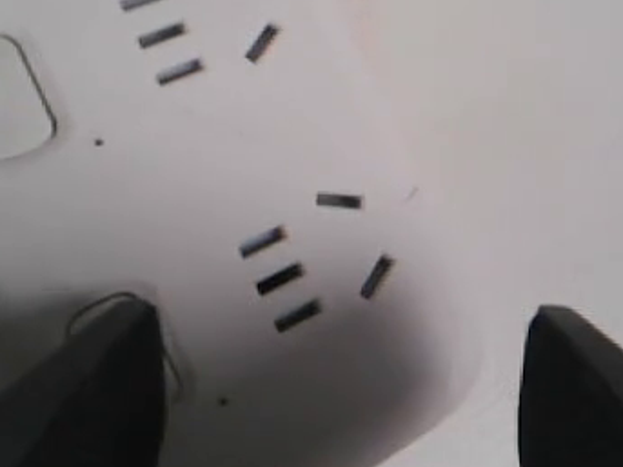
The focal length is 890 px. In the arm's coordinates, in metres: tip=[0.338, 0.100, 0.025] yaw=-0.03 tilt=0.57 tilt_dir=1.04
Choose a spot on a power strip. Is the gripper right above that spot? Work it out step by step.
Power strip: at (117, 99)
Spot straight below the gripper: (311, 401)
Gap right in the image: about -0.030 m
Gap up in the image: about 0.043 m
Image right, in the arm's axes = (cos(yaw), sin(yaw)) = (cos(-0.03), sin(-0.03)) = (1.000, -0.030)
Image up, in the arm's axes = (-sin(yaw), cos(yaw)) = (0.030, 1.000)
Move = gap right * image right + gap up * image up = -0.030 * (1.000, -0.030) + 0.043 * (0.030, 1.000) = (-0.029, 0.044) m
New position = tip + move = (0.338, 0.100) + (-0.029, 0.044) = (0.309, 0.144) m
Distance to move = sqrt((-0.029)^2 + 0.044^2) = 0.053 m
Lined up (within 0.02 m)? 0.053 >= 0.02, so no
